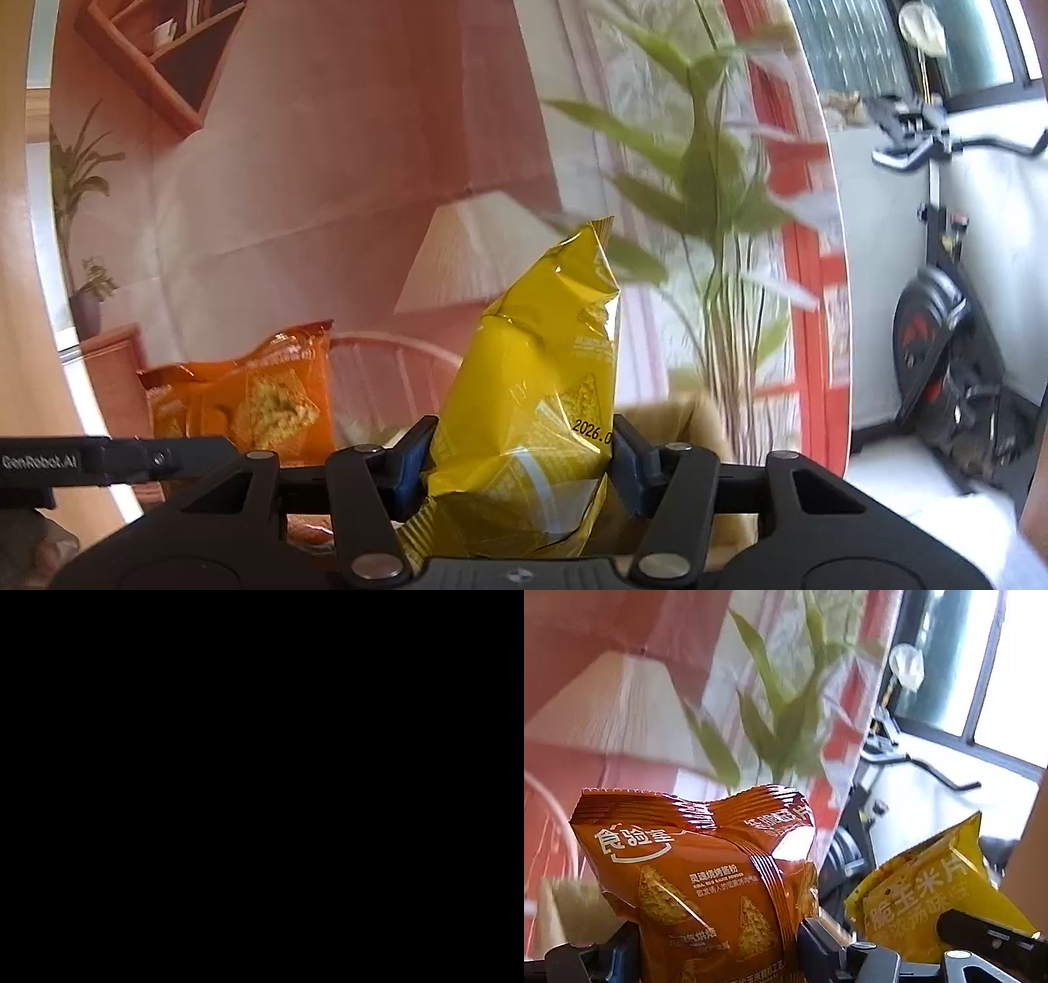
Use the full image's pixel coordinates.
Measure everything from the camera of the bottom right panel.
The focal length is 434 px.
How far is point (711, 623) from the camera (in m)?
0.520
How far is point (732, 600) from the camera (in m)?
0.524
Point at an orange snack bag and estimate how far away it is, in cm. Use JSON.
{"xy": [712, 912], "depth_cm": 11.8}
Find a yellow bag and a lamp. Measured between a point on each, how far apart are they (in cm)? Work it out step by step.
Yellow bag: at (922, 894), depth ≈ 26.0 cm
Lamp: at (618, 713), depth ≈ 49.7 cm
Offset across the image ≈ 30.9 cm
Depth offset = 49.7 - 26.0 = 23.7 cm
Straight-line distance = √(offset across the image² + depth offset²) = √(30.9² + 23.7²) = 38.9 cm
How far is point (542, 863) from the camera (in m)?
0.511
